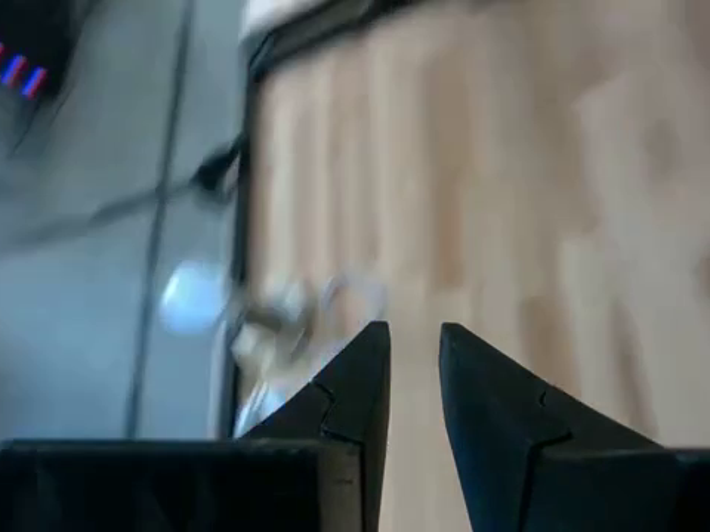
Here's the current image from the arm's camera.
Is the point at (635,157) at a shallower depth than the point at (249,246)? Yes.
Work out whether the point at (454,104) or the point at (219,111) is the more distant one. The point at (219,111).
What's the as-the-crow-flies distance from the point at (2,206) to the point at (219,111)? Roughly is fine. 194 cm.
Guess how far the point at (15,189) is from the lens. Roughly is fine. 316 cm.
